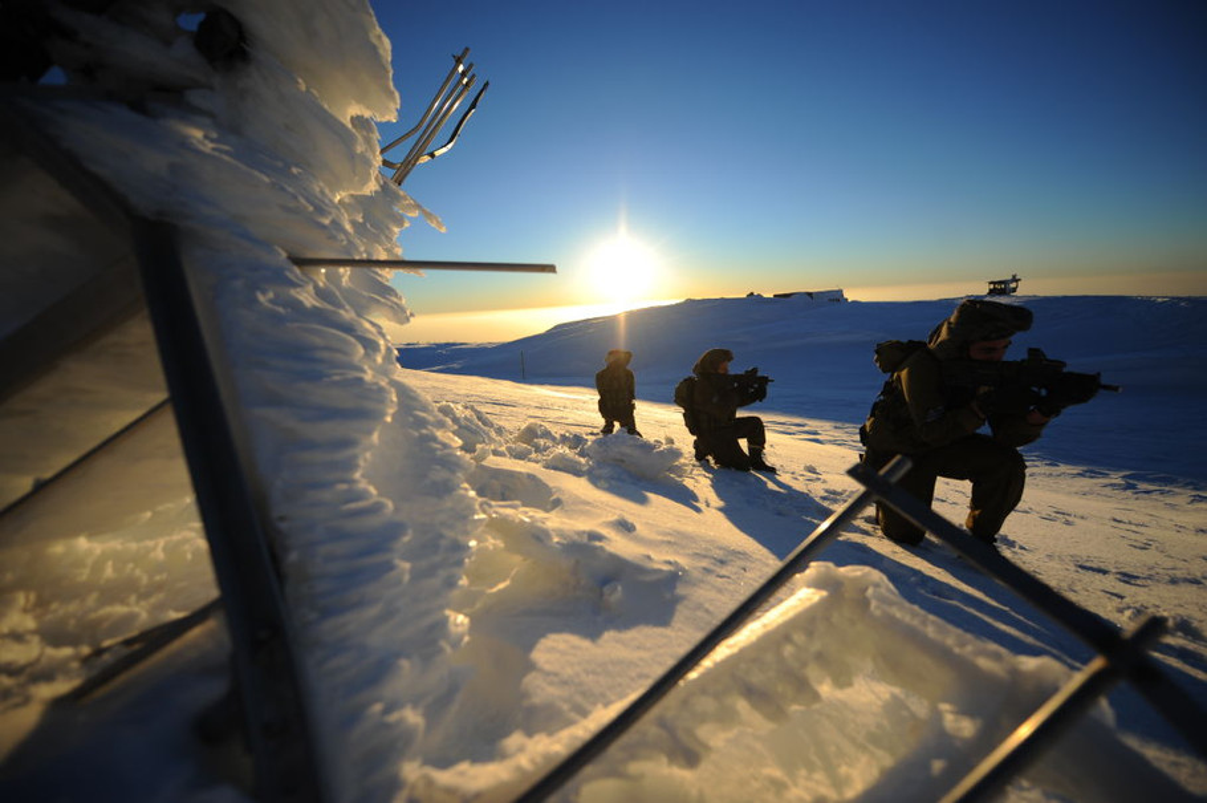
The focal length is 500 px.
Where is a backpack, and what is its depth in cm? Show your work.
Location: (889, 365)
Endpoints: (861, 442), (902, 340)
Span in the image = √((902 − 861)² + (442 − 340)²) = 110 px
True span ≈ 59.3 cm
Distance from the camera = focal length × true span / span in the image = 500 × 59.3 / 110 = 269.5 cm
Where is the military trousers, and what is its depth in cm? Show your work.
Location: (958, 463)
Endpoints: (877, 503), (1025, 473)
Span in the image = √((1025 − 877)² + (503 − 473)²) = 151 px
True span ≈ 71.7 cm
Distance from the camera = focal length × true span / span in the image = 500 × 71.7 / 151 = 237.4 cm
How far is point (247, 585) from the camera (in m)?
0.980
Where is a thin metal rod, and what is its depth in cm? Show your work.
Location: (994, 564)
Endpoints: (850, 469), (1116, 647)
Span in the image = √((1116 − 850)² + (647 − 469)²) = 320 px
True span ≈ 61.9 cm
Distance from the camera = focal length × true span / span in the image = 500 × 61.9 / 320 = 96.7 cm
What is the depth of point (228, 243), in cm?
120.9
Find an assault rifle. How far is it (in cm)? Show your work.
Location: (1027, 382)
Endpoints: (943, 374), (1121, 389)
Span in the image = √((1121 − 943)² + (389 − 374)²) = 179 px
True span ≈ 79.8 cm
Distance from the camera = focal length × true span / span in the image = 500 × 79.8 / 179 = 222.9 cm
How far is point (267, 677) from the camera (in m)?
0.945
